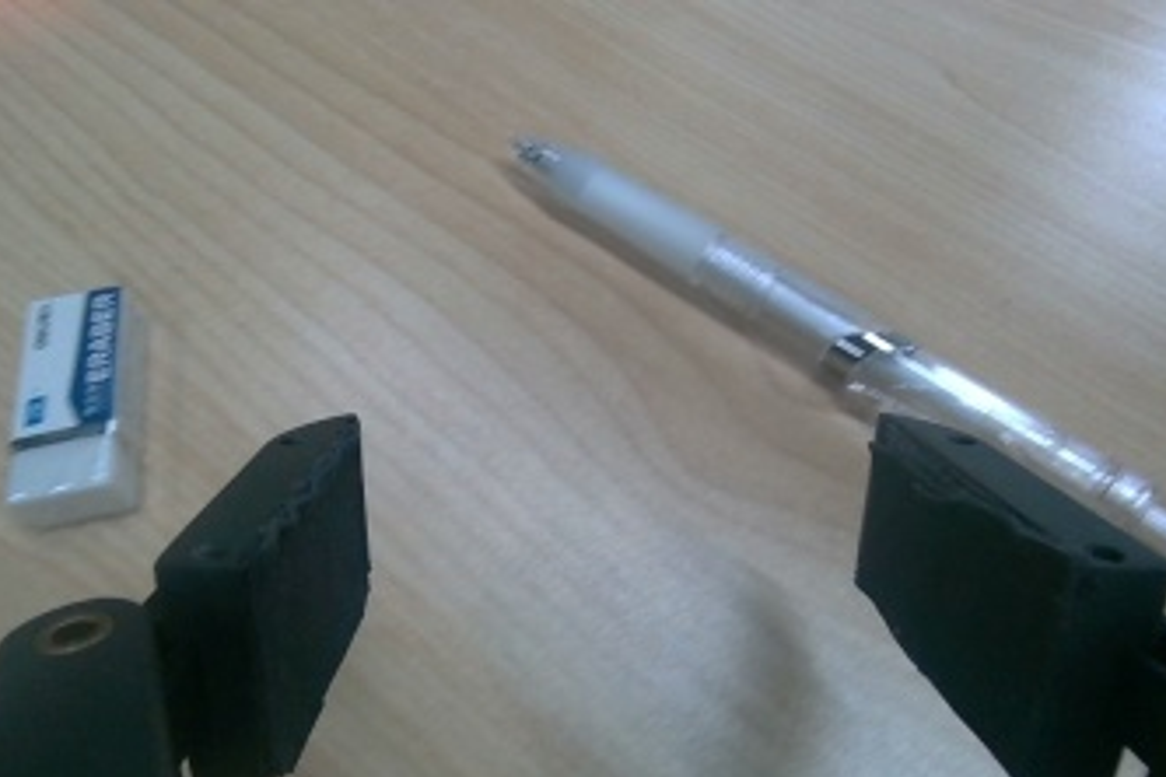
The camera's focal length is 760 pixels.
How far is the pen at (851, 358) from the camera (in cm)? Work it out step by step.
Real size ≈ 1.5 cm
Edges: (833, 390), (874, 321)
Apparent size = √((874 − 833)² + (390 − 321)²) = 80 px
Depth = focal length × real size / apparent size = 760 × 1.5 / 80 = 14.2 cm
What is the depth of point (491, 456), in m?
0.138
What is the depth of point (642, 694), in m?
0.118
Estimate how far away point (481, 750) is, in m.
0.114
